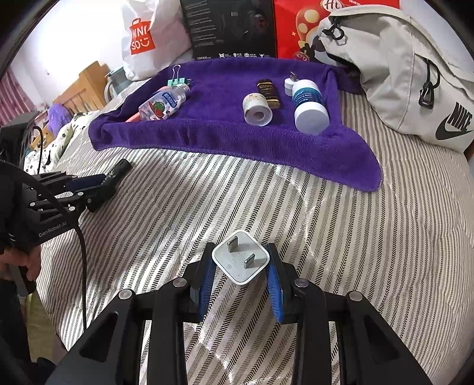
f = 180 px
| estimated depth of the white plug | 9.6 cm |
| the white plug aperture needed | 2.6 cm |
